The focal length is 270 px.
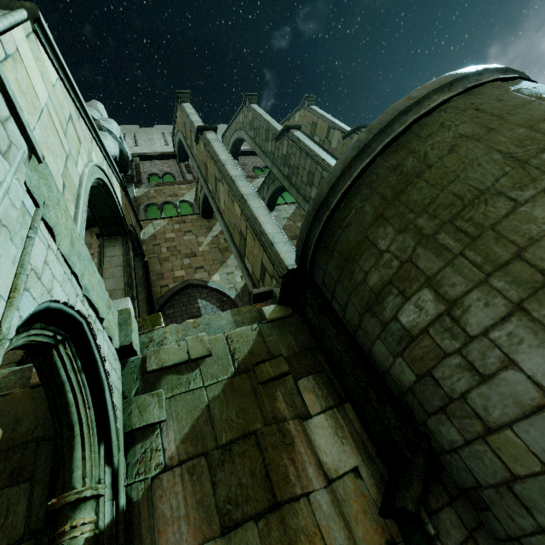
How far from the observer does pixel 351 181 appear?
14.3 feet

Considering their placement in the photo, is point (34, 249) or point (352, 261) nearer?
point (34, 249)

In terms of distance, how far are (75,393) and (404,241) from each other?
457 centimetres

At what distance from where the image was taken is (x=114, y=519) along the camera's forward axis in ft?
10.2

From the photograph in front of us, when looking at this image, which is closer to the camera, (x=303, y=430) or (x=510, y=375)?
(x=510, y=375)

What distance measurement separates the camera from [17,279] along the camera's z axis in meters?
1.93

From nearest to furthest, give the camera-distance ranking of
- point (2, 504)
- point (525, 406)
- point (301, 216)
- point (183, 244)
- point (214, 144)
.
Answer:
point (525, 406)
point (2, 504)
point (214, 144)
point (183, 244)
point (301, 216)

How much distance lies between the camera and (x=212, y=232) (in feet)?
52.5

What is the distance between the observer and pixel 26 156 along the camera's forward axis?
255 centimetres

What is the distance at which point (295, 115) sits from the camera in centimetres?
2062

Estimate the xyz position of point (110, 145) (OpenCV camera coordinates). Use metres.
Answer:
(-10.01, -7.85, 16.81)

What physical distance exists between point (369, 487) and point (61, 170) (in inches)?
234

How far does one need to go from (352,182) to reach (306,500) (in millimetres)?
4608

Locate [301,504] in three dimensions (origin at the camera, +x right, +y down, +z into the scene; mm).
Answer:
(375, 3054, 3586)

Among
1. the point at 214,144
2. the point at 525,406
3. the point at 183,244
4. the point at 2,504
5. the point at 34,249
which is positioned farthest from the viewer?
the point at 183,244

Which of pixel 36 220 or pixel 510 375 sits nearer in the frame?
pixel 36 220

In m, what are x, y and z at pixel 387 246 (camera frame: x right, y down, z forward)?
(1.62, -0.36, 3.83)

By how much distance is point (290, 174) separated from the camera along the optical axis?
1398 cm

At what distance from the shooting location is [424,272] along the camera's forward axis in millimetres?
3396

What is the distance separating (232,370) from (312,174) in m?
9.88

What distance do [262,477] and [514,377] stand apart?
3254mm

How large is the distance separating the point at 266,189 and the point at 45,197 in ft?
50.7

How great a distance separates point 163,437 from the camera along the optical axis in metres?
3.94
